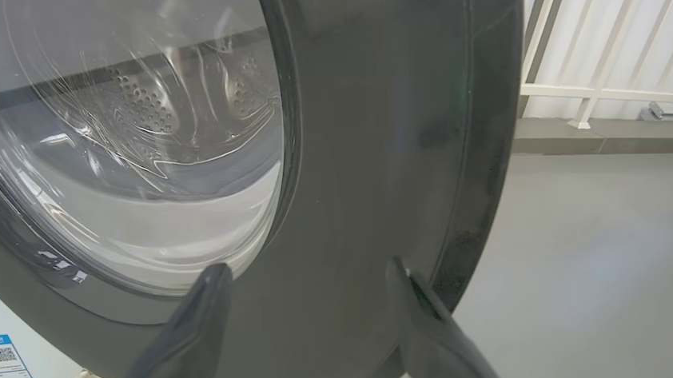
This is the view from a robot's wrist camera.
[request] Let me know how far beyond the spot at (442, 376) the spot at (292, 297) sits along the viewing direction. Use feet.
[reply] Approximately 0.4 feet.
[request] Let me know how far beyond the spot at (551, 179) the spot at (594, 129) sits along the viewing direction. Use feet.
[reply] Approximately 1.0 feet.
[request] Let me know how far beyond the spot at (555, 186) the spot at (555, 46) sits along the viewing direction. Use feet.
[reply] Approximately 0.8 feet.
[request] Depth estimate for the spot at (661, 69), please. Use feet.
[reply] Close to 5.4 feet.
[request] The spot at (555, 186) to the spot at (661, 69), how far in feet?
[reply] About 2.9 feet.
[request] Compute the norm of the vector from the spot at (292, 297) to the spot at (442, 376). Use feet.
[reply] roughly 0.4 feet
